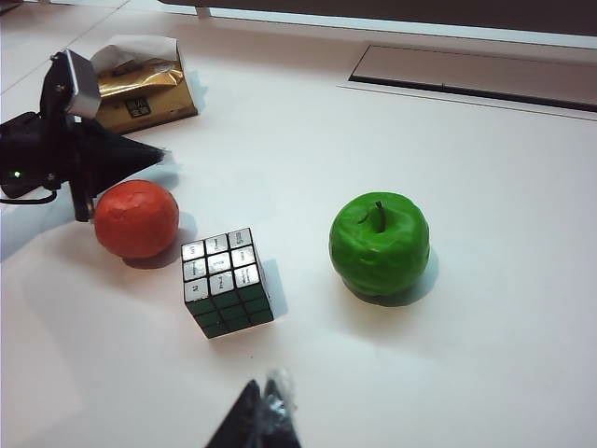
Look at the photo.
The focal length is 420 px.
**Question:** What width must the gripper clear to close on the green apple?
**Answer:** ~7.7 centimeters

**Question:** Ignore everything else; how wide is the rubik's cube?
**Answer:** ~5.7 centimeters

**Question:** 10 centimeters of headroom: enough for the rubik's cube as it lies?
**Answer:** yes

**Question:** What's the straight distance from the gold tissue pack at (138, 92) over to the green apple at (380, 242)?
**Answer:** ~37.0 centimeters

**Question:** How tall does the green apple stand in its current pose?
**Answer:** ~7.0 centimeters

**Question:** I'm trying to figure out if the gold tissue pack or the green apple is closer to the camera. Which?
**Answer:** the green apple

